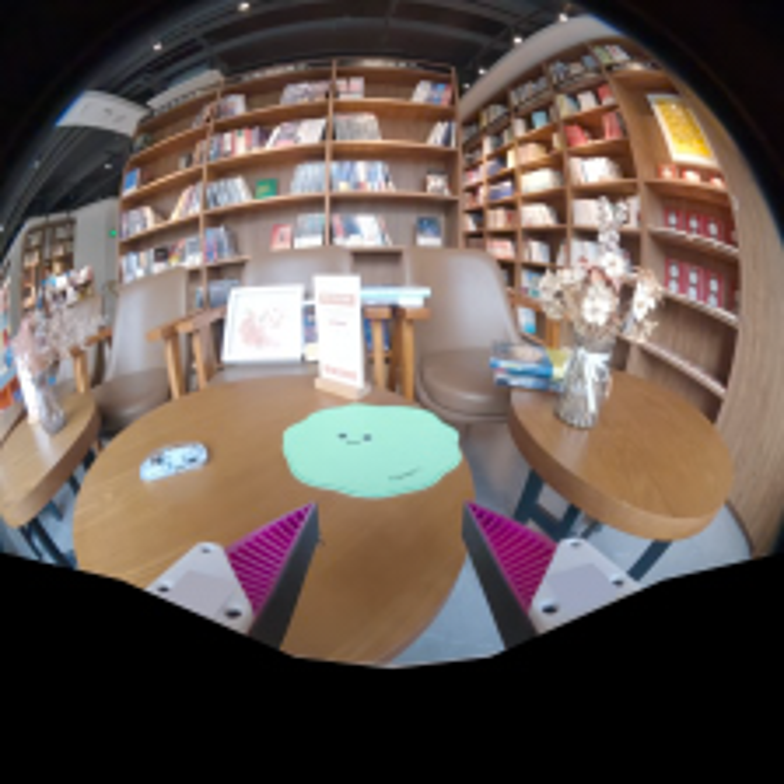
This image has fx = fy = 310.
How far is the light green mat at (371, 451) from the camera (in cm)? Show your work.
True span ≈ 24.2 cm
Endpoints: (285, 451), (460, 451)
Span in pixels = 460 - 285 = 175 px
Distance from the camera = focal length · true span / span in pixels = 310 · 24.2 / 175 = 42.9 cm
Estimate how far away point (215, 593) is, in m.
0.066
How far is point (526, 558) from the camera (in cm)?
9.4
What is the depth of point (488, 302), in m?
1.199
